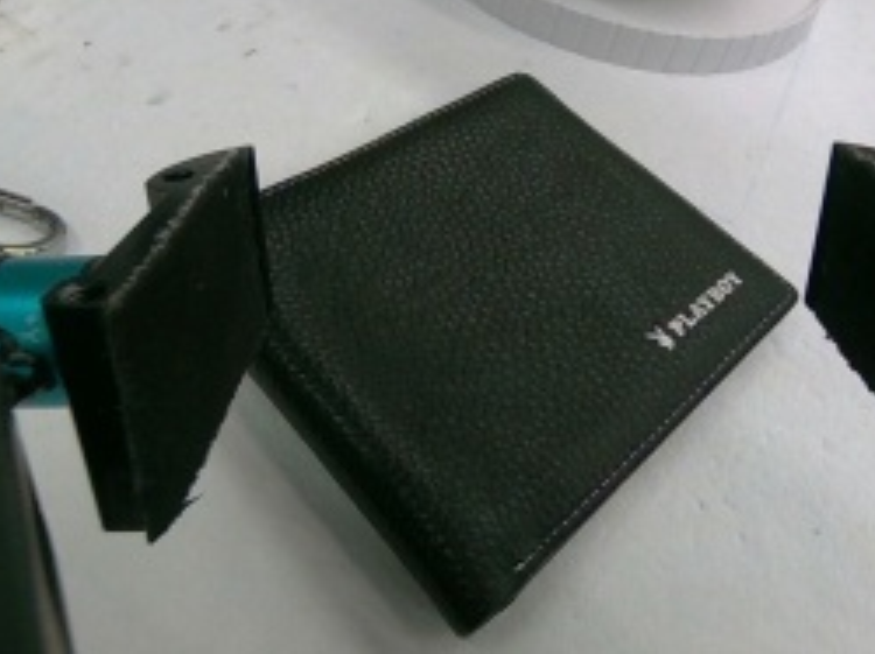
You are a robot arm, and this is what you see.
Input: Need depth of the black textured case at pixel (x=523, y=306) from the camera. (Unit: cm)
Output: 16.1 cm.
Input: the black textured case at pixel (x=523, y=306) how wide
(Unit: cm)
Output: 9.3 cm.
